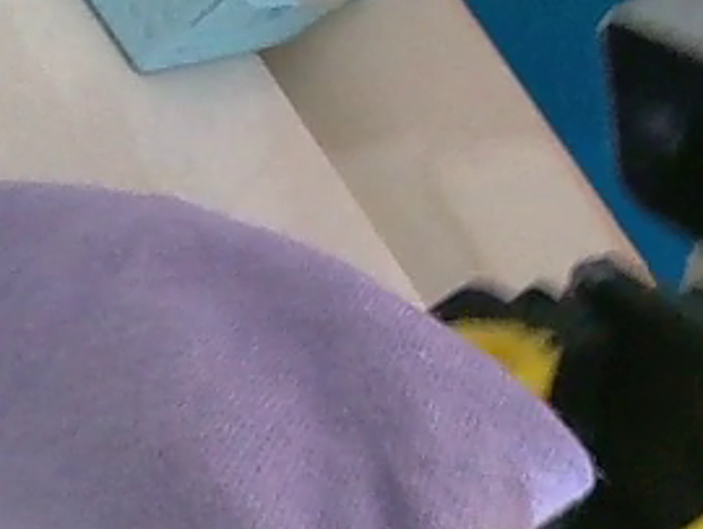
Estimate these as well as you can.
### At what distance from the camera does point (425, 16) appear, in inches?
27.9 in

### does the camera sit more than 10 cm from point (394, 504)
no

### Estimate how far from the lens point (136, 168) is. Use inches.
20.9 in

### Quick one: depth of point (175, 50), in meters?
0.576 m

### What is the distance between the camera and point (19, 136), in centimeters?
47.4 cm

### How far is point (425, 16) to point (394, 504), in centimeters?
66.2 cm

